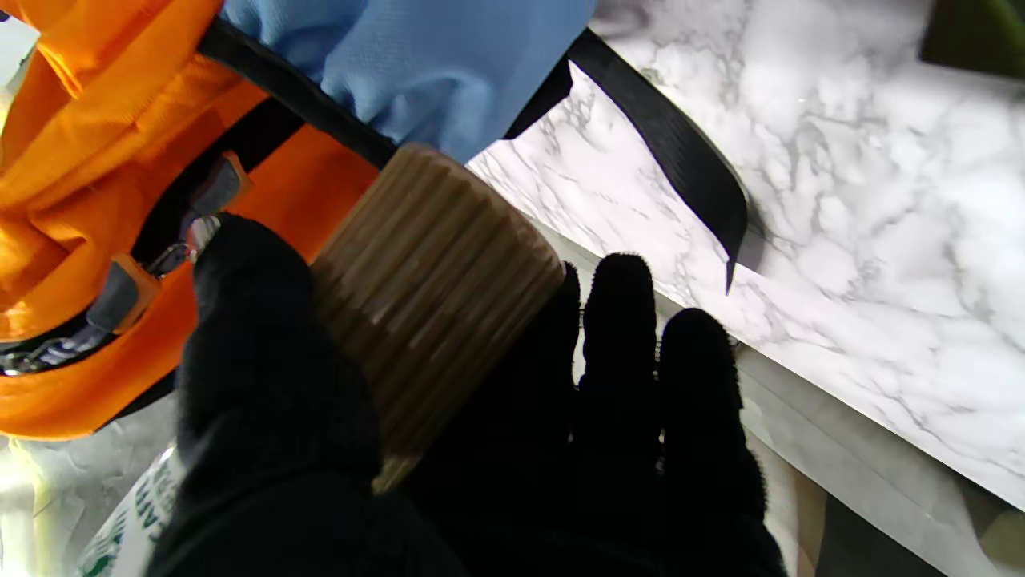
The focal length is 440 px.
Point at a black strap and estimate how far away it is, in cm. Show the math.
Position in the image: (695, 169)
Edges: (599, 37), (740, 246)
Span in pixels = sqrt((740 - 599)**2 + (246 - 37)**2) = 252 px
Real span ~ 13.6 cm
Depth = focal length * real span / span in pixels = 440 * 13.6 / 252 = 23.7 cm
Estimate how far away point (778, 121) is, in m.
0.181
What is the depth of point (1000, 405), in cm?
23.1
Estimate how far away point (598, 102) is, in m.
0.255
